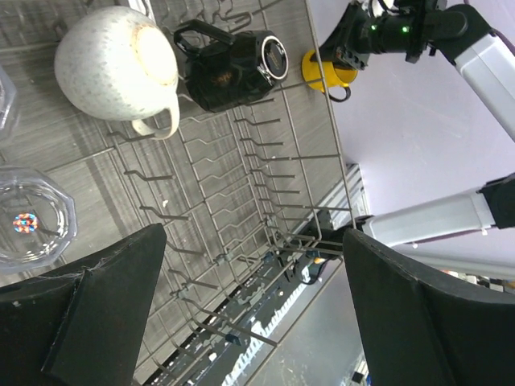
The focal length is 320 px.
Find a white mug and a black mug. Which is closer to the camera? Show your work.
White mug: at (115, 64), depth: about 24.7 cm
Black mug: at (231, 72), depth: about 34.9 cm
Compare the depths: 24.7 < 34.9
Closer to the camera: white mug
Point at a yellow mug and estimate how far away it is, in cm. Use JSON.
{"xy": [336, 76], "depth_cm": 61.0}
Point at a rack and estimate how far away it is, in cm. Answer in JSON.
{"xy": [245, 174], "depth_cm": 53.2}
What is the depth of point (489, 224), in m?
0.438
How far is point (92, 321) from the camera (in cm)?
8.4
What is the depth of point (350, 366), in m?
0.852
